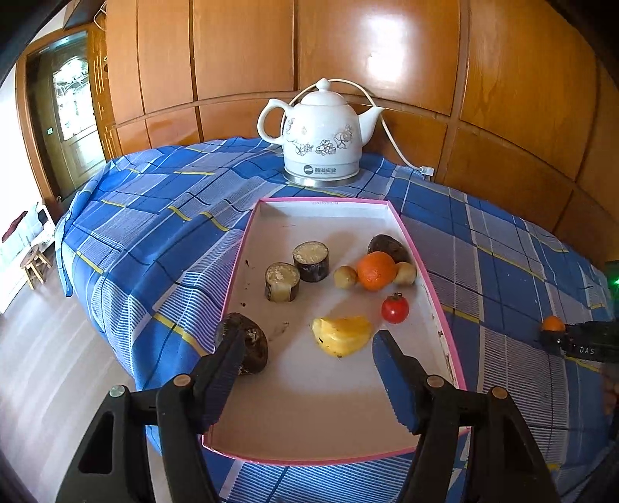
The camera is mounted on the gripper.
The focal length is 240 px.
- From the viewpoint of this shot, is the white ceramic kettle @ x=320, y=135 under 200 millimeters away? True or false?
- False
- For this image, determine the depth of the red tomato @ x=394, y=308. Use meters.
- It's roughly 0.198 meters from the lens.
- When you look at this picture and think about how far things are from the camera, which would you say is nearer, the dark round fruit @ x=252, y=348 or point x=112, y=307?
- The dark round fruit @ x=252, y=348.
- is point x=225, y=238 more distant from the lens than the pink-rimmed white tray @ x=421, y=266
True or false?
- True
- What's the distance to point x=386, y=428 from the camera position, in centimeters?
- 14.4 centimeters.
